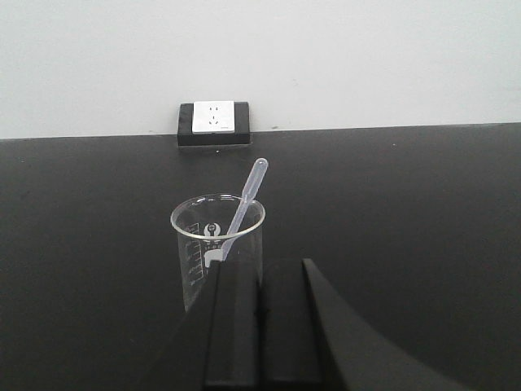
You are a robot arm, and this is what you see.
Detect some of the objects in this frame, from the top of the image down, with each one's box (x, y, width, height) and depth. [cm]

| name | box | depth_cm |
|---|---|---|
| white power outlet | [192, 101, 43, 33] | 82.4 |
| clear plastic measuring cup | [171, 194, 94, 116] | 35.9 |

